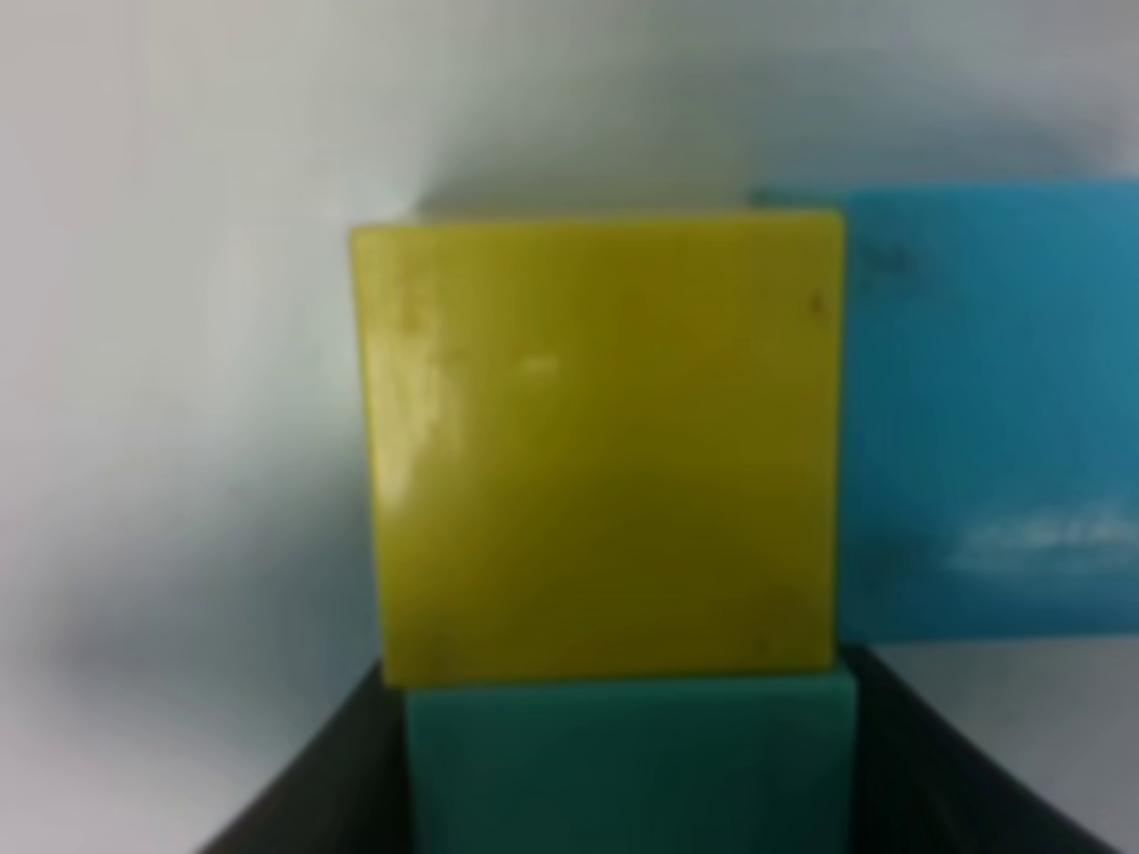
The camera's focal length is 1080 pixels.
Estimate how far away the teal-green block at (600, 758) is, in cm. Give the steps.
Real span ≈ 4.2 cm
Endpoints: (408, 758), (853, 758)
Span in the image = 853 − 408 = 445 px
Depth = focal length × real span ÷ span in the image = 1080 × 4.2 ÷ 445 = 10.2 cm
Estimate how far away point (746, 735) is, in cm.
10.1
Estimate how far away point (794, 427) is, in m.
0.093
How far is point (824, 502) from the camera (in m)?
0.094
